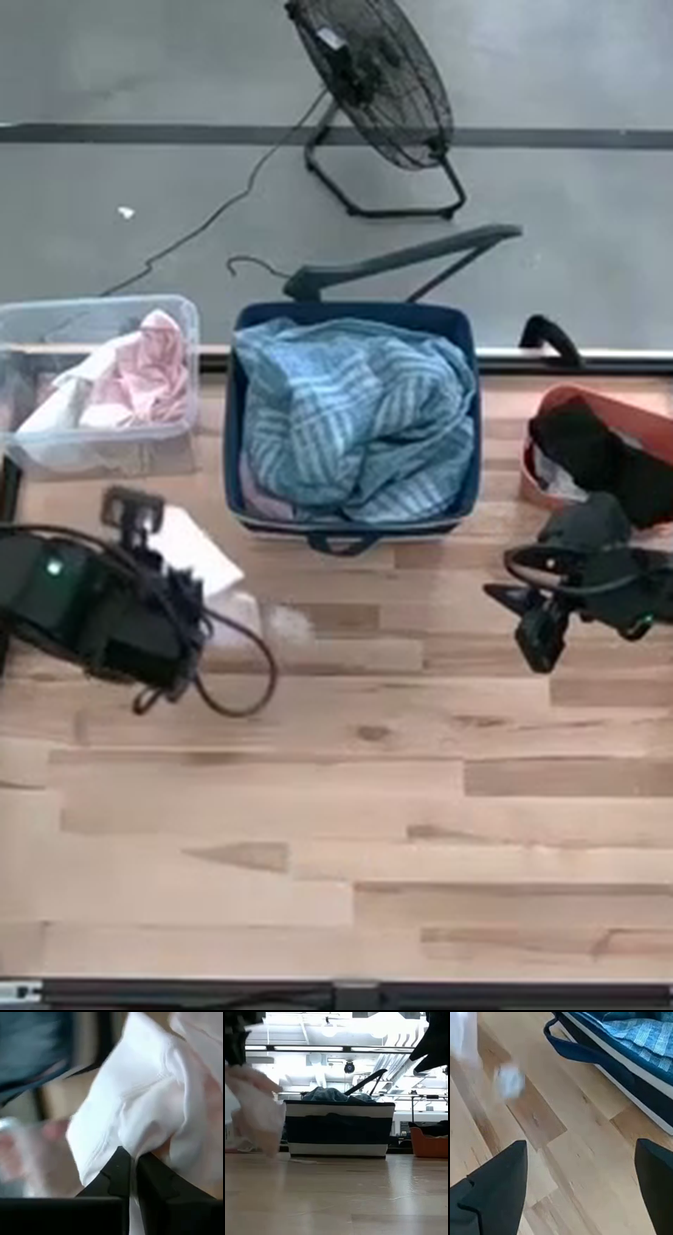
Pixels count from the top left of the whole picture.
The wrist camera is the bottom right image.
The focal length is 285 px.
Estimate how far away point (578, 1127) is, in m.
0.329
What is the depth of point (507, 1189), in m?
0.076
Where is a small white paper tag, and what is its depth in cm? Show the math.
Position in the image: (507, 1080)
Edge pixels: (495, 1081), (524, 1081)
Apparent size = 524 - 495 = 29 px
Physical size ~ 4.1 cm
Depth = focal length * physical size / apparent size = 285 * 4.1 / 29 = 40.3 cm
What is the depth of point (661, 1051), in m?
0.215
